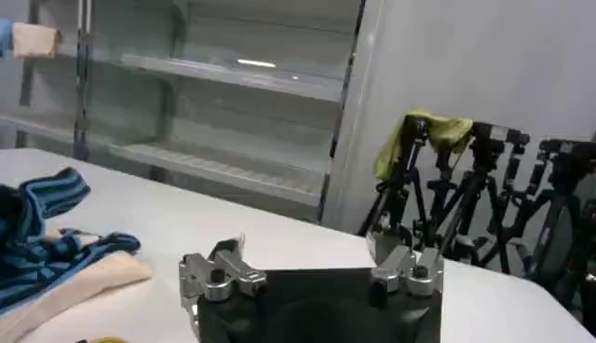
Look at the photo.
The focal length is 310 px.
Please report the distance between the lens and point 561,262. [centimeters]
Roughly 103.5 cm.
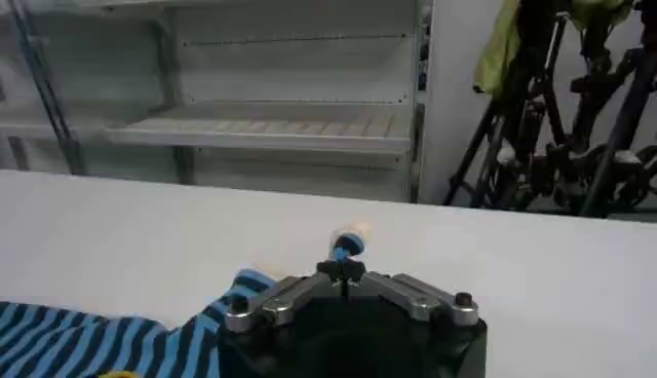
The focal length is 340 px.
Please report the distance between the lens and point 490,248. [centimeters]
Roughly 30.9 cm.
